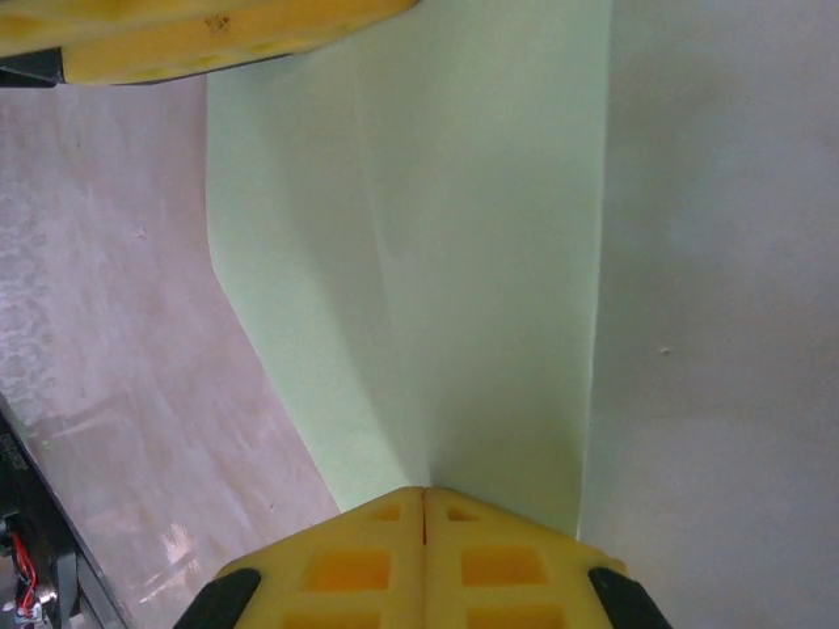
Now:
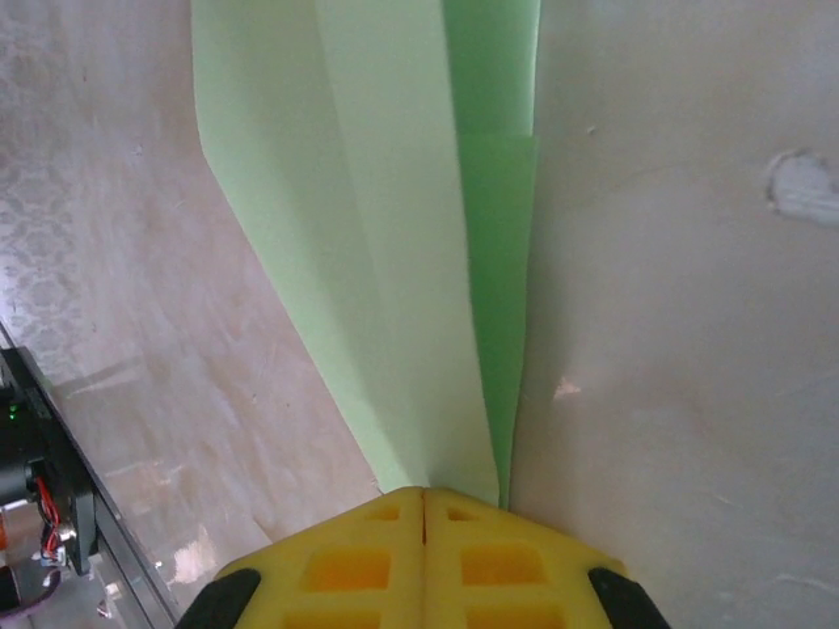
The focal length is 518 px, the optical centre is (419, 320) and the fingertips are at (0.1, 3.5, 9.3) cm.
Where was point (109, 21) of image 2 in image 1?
[111, 100]
